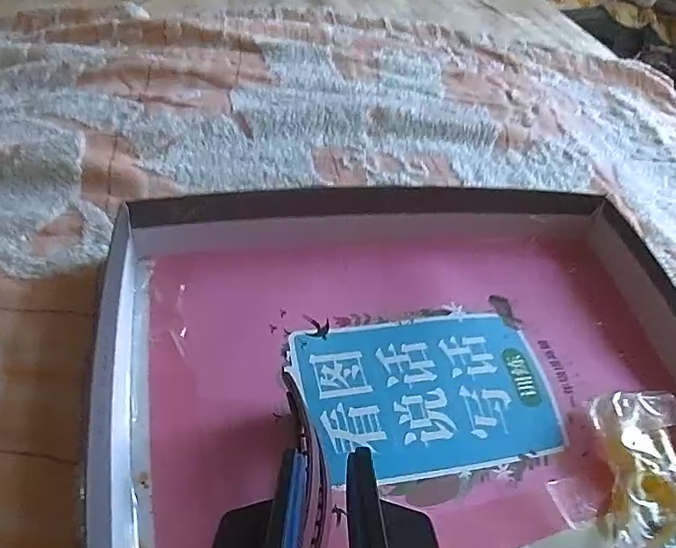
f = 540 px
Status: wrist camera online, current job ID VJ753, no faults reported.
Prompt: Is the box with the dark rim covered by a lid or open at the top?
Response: It is open at the top.

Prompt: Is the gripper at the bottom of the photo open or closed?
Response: The gripper is partly open, with a gap between its fingers.

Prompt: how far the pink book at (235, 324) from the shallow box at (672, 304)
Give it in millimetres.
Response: 249 mm.

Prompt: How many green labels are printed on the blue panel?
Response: Just one

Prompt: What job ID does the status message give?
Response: VJ753

